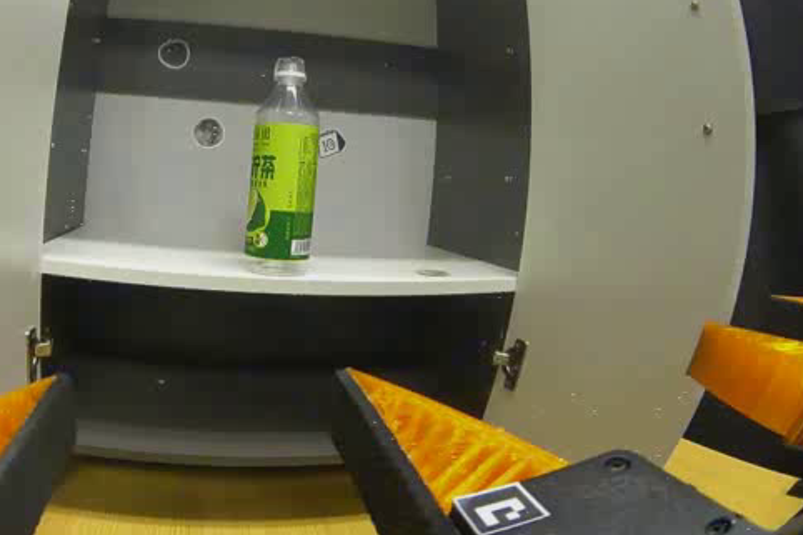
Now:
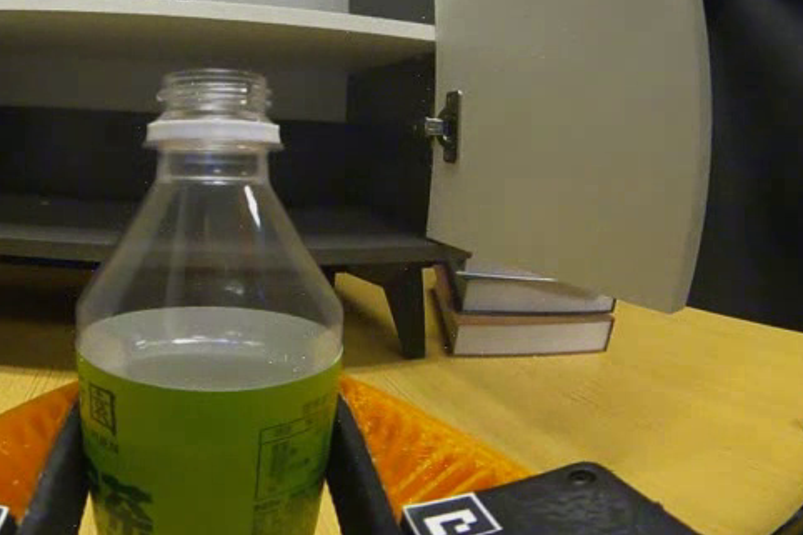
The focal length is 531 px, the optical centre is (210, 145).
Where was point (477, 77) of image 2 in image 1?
[543, 332]
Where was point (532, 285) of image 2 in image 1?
hidden
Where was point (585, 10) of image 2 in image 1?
[639, 330]
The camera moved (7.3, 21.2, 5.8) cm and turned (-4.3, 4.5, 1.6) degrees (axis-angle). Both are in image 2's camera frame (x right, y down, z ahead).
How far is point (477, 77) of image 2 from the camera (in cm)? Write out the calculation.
Match in image 1: (543, 332)
Lens distortion: too large to triangulate
Estimated depth ≈ 36.4 cm
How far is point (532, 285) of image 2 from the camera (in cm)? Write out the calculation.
Match in image 1: hidden, so can't triangulate
Estimated depth ≈ 44.0 cm
